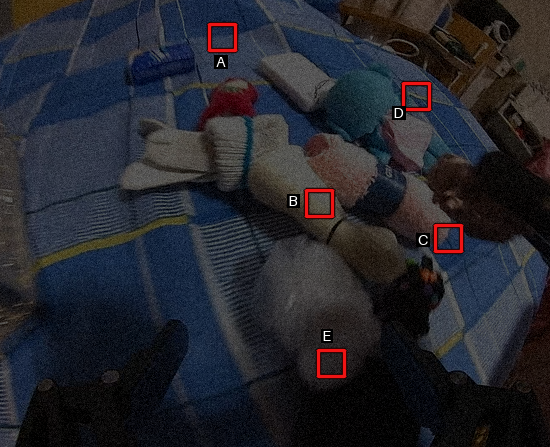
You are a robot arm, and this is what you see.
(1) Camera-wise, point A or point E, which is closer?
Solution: That would be point E.
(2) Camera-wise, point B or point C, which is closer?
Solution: Point B is nearer the lens.
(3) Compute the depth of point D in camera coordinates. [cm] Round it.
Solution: Somewhere near 35 centimetres.
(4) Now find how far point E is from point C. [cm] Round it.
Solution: About 18 centimetres apart.
